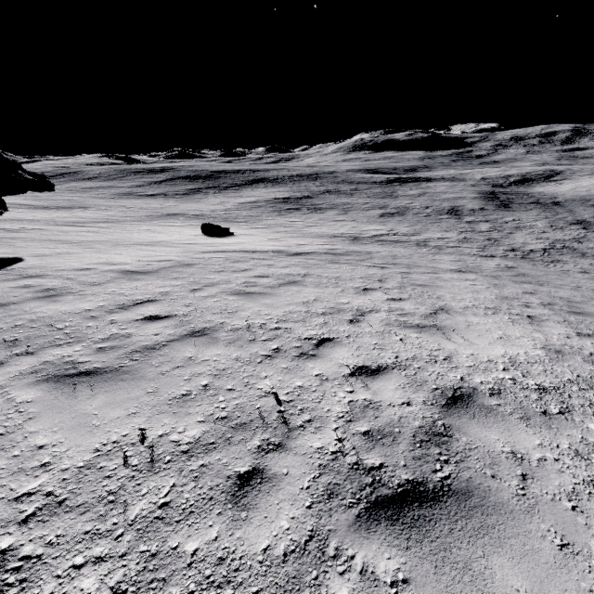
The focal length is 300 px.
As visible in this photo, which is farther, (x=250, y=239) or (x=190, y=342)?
(x=250, y=239)

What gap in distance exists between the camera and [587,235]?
25.3 m

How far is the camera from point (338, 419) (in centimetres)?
337

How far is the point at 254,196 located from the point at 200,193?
10569 mm

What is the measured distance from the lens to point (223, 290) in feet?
25.3

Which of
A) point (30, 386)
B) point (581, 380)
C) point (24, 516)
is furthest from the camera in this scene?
point (581, 380)

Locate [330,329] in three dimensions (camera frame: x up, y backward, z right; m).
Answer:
(-0.63, -5.70, 0.65)

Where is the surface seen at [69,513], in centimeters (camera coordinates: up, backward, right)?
(-166, -228, -175)

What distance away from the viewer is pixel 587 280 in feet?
46.0

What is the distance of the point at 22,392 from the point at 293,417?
328 cm

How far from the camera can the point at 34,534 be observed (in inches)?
84.0

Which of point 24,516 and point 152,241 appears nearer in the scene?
point 24,516

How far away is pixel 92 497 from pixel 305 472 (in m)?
1.76

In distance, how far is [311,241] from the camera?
62.6 feet

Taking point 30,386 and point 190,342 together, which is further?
point 190,342

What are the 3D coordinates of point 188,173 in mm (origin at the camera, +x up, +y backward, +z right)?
(30376, -72812, -26508)

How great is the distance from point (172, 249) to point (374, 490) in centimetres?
1306

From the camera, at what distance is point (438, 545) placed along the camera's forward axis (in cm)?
219

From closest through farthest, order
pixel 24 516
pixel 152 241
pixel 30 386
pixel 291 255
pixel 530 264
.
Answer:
pixel 24 516
pixel 30 386
pixel 291 255
pixel 152 241
pixel 530 264

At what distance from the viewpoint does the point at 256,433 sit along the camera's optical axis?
3111mm

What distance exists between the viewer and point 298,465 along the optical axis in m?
2.77

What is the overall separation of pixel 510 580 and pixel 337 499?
1221 mm

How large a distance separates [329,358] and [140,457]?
8.98ft
